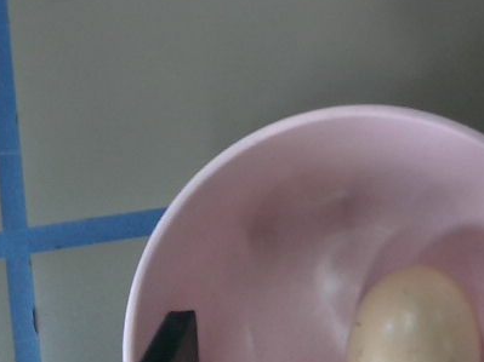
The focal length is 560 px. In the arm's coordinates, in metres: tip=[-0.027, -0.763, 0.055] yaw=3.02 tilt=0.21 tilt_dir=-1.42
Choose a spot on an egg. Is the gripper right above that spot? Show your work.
Egg: pixel (414, 343)
Going straight down, the gripper lands at: (362, 300)
Error right in the image ~ 0.016 m
Error up in the image ~ -0.012 m
Image right, in the arm's axes = (cos(yaw), sin(yaw)) = (cos(3.02), sin(3.02)) = (-0.993, 0.121)
Image up, in the arm's axes = (-sin(yaw), cos(yaw)) = (-0.121, -0.993)
Move = error right * image right + error up * image up = 0.016 * (-0.993, 0.121) + (-0.012) * (-0.121, -0.993) = (-0.014, 0.014) m
Target = tip + move = (-0.027, -0.763) + (-0.014, 0.014) = (-0.041, -0.749) m
Length of the move = sqrt((-0.014)**2 + 0.014**2) = 0.01980 m
Lined up (within 0.02 m)? 0.01980 < 0.02, so yes
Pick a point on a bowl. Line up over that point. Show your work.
Bowl: pixel (294, 193)
Going straight down, the gripper lands at: (362, 300)
Error right in the image ~ -0.022 m
Error up in the image ~ 0.036 m
Image right, in the arm's axes = (cos(yaw), sin(yaw)) = (cos(3.02), sin(3.02)) = (-0.993, 0.121)
Image up, in the arm's axes = (-sin(yaw), cos(yaw)) = (-0.121, -0.993)
Move = error right * image right + error up * image up = -0.022 * (-0.993, 0.121) + 0.036 * (-0.121, -0.993) = (0.017, -0.038) m
Target = tip + move = (-0.027, -0.763) + (0.017, -0.038) = (-0.010, -0.801) m
Length of the move = sqrt(0.017**2 + (-0.038)**2) = 0.042 m
Already lined up (within 0.02 m)? 0.042 >= 0.02, so no
